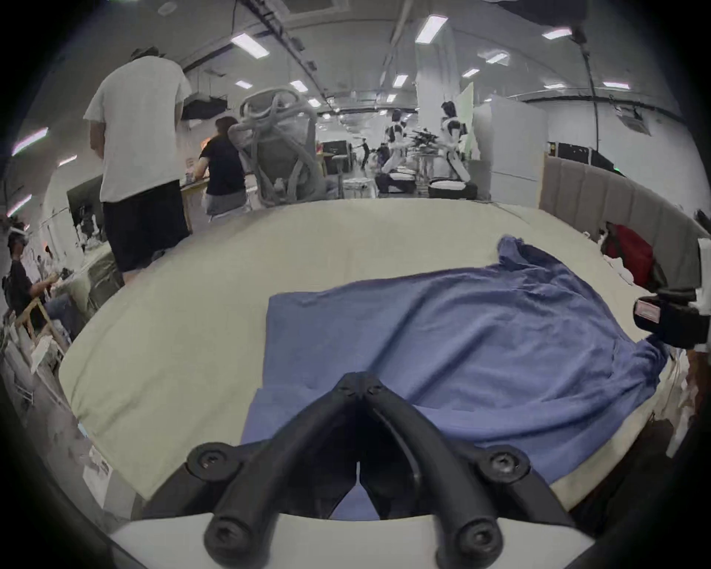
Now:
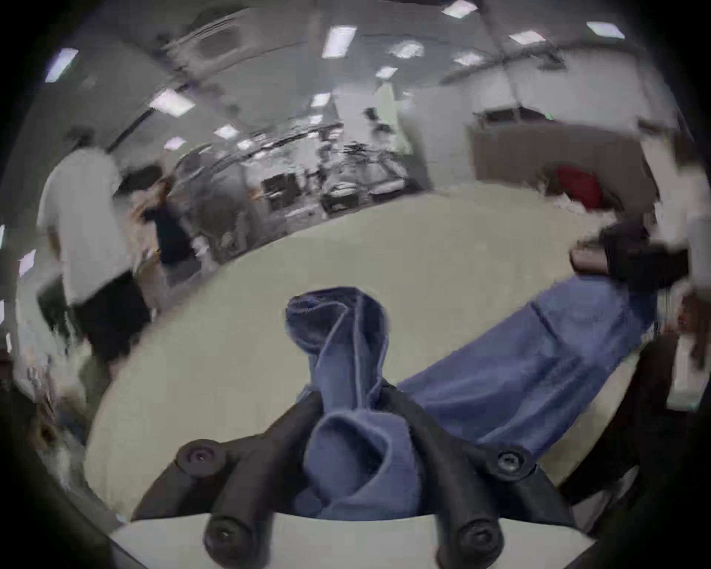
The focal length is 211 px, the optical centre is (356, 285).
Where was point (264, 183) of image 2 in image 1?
[325, 145]
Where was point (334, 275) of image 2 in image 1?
[402, 249]
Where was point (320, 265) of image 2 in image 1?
[385, 235]
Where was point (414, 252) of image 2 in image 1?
[485, 254]
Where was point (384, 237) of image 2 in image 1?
[453, 230]
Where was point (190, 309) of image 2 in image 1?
[228, 240]
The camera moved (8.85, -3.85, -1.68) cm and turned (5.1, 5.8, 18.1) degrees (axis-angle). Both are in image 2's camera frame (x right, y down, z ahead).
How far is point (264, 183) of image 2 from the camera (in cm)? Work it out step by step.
In image 1: (325, 145)
Lens distortion: too large to triangulate
Depth by eye ≈ 653.4 cm
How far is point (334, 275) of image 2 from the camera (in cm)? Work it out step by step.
In image 1: (402, 249)
Lens distortion: small
Without the rotation = (402, 249) rotated by (-5.1, -5.8, -18.1) degrees = (370, 259)
Parallax in x = 370 − 334 = 36 px
Pixels from centre = 370 − 356 = 14 px
Depth = (focal length × move right − pixels from centre × move ahead) ÷ parallax = (211 × 8.85 − 14 × (-1.68)) ÷ 36 = (1867.35 − (-23.52)) ÷ 36 = 1890.87 ÷ 36 = 52.5 cm
